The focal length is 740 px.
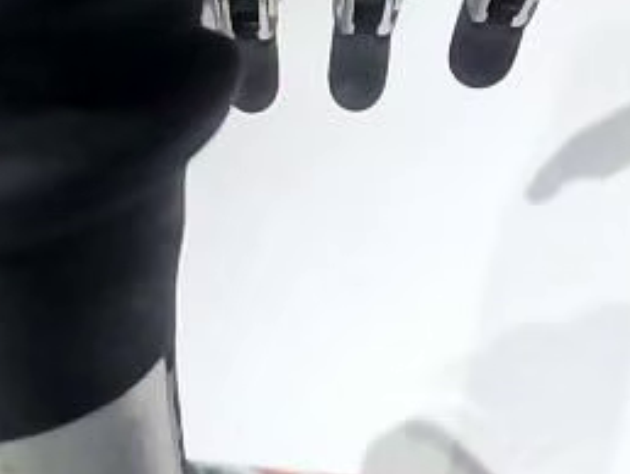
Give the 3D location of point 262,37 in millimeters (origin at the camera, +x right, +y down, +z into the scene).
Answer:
(-11, -41, 152)

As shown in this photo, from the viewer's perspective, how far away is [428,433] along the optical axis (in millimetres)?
216

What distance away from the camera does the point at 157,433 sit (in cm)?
7.1

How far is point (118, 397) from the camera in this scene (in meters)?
0.064

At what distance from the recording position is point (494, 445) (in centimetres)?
19.1

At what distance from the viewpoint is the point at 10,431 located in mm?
60

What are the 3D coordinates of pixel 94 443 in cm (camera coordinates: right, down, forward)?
(-1.9, 1.8, 6.4)

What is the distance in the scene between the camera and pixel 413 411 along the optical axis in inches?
8.85

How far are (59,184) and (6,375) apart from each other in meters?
0.018

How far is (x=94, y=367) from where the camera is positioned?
2.38 inches

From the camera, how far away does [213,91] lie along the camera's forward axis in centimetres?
5.6

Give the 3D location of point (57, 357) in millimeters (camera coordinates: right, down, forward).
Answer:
(-21, 10, 58)

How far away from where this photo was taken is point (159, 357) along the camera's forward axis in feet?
0.223
